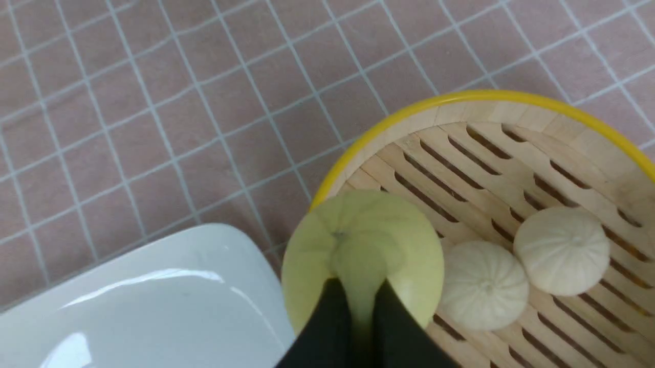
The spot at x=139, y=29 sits 38.6 centimeters from the camera.
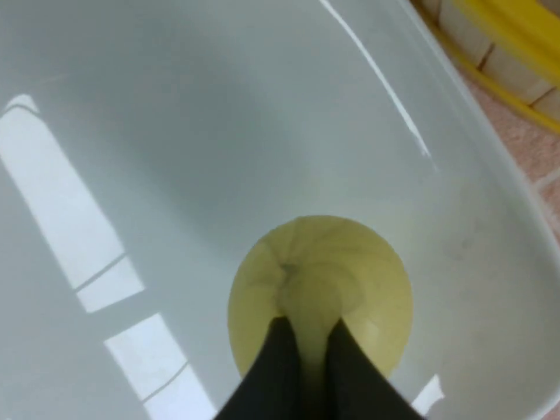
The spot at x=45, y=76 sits 21.0 centimeters from the camera.
